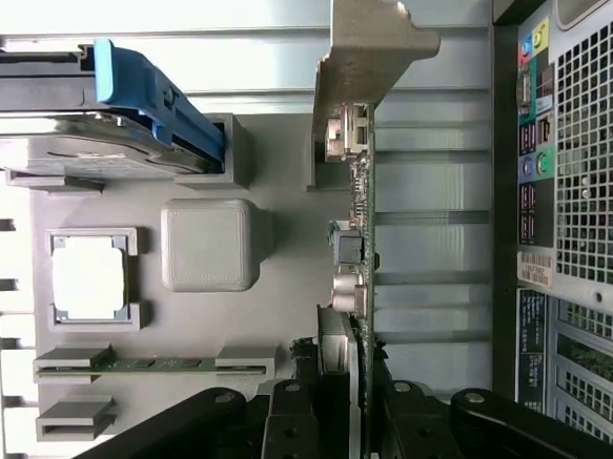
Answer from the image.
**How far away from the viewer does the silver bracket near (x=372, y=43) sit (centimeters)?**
9 centimeters

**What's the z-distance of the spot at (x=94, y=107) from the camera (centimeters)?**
12 centimeters

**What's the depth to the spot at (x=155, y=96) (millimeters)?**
126 millimeters

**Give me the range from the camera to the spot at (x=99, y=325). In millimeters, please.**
258 millimeters

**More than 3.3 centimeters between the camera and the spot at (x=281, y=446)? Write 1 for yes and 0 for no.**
1

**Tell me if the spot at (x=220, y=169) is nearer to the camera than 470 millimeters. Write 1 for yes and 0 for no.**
1

